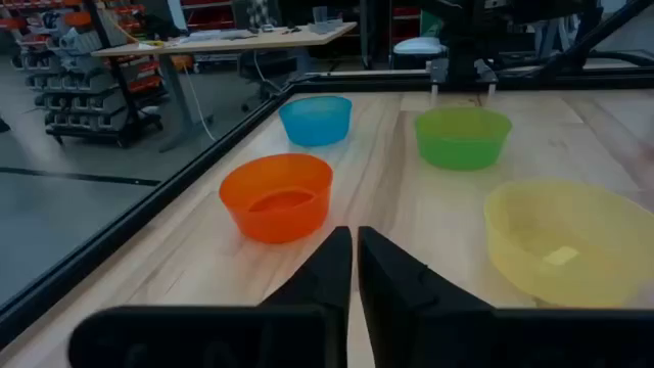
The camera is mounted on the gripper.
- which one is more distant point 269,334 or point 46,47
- In terms of distance to the camera, between point 269,334 and point 46,47 the larger belongs to point 46,47.
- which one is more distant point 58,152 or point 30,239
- In terms of distance to the camera, between point 58,152 and point 30,239 the larger belongs to point 58,152.
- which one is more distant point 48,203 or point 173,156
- In terms of distance to the camera, between point 48,203 and point 173,156 the larger belongs to point 173,156.
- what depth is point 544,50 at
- The distance from the camera to point 544,50 is 7.5 feet.
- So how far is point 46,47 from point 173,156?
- The direct distance between point 46,47 and point 173,156 works out to 5.2 feet.
